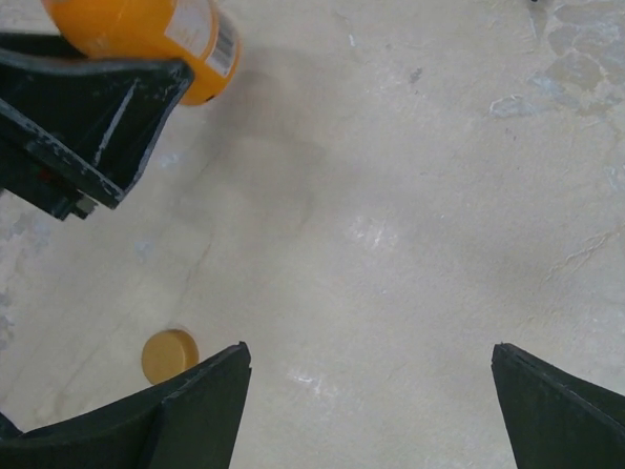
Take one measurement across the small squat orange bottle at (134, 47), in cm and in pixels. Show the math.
Actual size ~ 8.7 cm
Edge pixels: (75, 47), (240, 47)
Size in pixels = 240 - 75 = 165 px
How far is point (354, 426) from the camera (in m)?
0.28
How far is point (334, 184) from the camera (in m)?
0.30
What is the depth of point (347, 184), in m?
0.30
